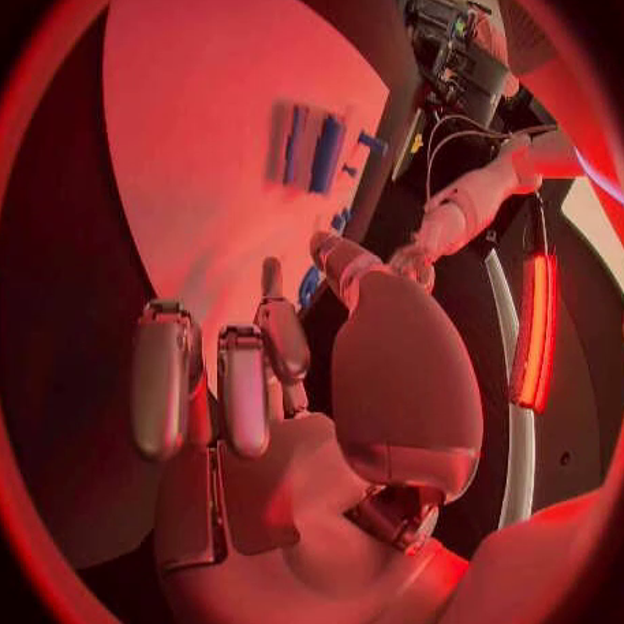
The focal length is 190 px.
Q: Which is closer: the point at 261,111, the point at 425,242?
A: The point at 261,111.
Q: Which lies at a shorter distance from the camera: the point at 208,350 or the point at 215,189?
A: The point at 215,189.
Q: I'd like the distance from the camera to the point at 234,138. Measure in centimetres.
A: 8.8 centimeters.
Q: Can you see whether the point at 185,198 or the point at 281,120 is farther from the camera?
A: The point at 281,120.
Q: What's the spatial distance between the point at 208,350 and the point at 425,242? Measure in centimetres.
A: 41.0 centimeters.
